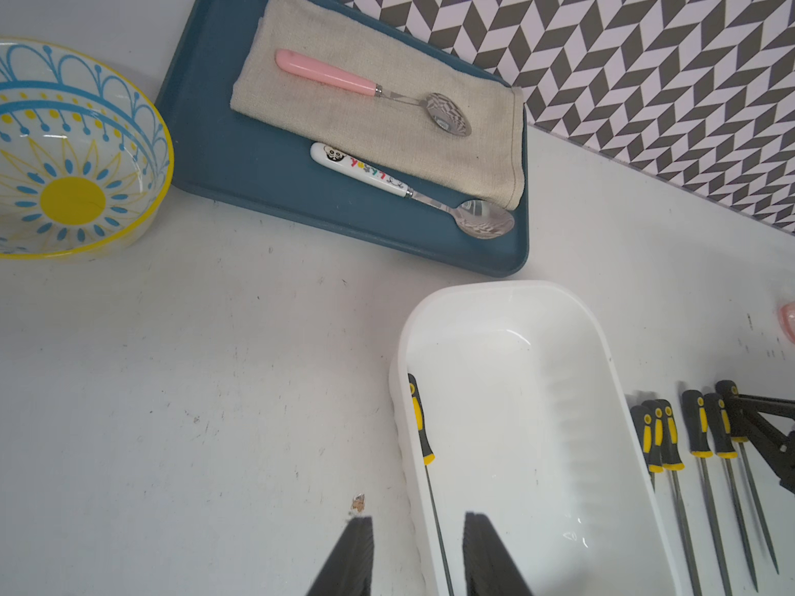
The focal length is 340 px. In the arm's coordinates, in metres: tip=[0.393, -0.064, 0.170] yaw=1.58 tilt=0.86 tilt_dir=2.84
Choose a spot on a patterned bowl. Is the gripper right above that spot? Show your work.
Patterned bowl: pixel (29, 156)
Going straight down, the gripper lands at: (317, 478)
Offset right in the picture ≈ -0.202 m
Offset up in the picture ≈ 0.189 m
Picture right, in the arm's axes = (cos(yaw), sin(yaw)) = (cos(1.58), sin(1.58)) = (-0.009, 1.000)
Picture up, in the arm's axes = (-sin(yaw), cos(yaw)) = (-1.000, -0.009)
Move = offset right × picture right + offset up × picture up = -0.202 × (-0.009, 1.000) + 0.189 × (-1.000, -0.009) = (-0.187, -0.204) m
Goal = tip + move = (0.393, -0.064) + (-0.187, -0.204) = (0.206, -0.268) m
Length of the move = √((-0.187)² + (-0.204)²) = 0.277 m
Lined up (within 0.02 m)? 0.277 ≥ 0.02, so no
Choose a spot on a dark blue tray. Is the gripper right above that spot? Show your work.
Dark blue tray: pixel (248, 165)
Going straight down, the gripper lands at: (317, 478)
Offset right in the picture ≈ -0.073 m
Offset up in the picture ≈ 0.225 m
Picture right, in the arm's axes = (cos(yaw), sin(yaw)) = (cos(1.58), sin(1.58)) = (-0.009, 1.000)
Picture up, in the arm's axes = (-sin(yaw), cos(yaw)) = (-1.000, -0.009)
Move = offset right × picture right + offset up × picture up = -0.073 × (-0.009, 1.000) + 0.225 × (-1.000, -0.009) = (-0.224, -0.075) m
Goal = tip + move = (0.393, -0.064) + (-0.224, -0.075) = (0.169, -0.139) m
Length of the move = √((-0.224)² + (-0.075)²) = 0.236 m
Lined up (within 0.02 m)? 0.236 ≥ 0.02, so no
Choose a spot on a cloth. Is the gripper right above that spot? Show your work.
Cloth: pixel (388, 133)
Going straight down, the gripper lands at: (317, 478)
Offset right in the picture ≈ 0.043 m
Offset up in the picture ≈ 0.281 m
Picture right, in the arm's axes = (cos(yaw), sin(yaw)) = (cos(1.58), sin(1.58)) = (-0.009, 1.000)
Picture up, in the arm's axes = (-sin(yaw), cos(yaw)) = (-1.000, -0.009)
Move = offset right × picture right + offset up × picture up = 0.043 × (-0.009, 1.000) + 0.281 × (-1.000, -0.009) = (-0.281, 0.040) m
Goal = tip + move = (0.393, -0.064) + (-0.281, 0.040) = (0.112, -0.024) m
Length of the move = √((-0.281)² + 0.040²) = 0.284 m
Lined up (within 0.02 m)? 0.284 ≥ 0.02, so no
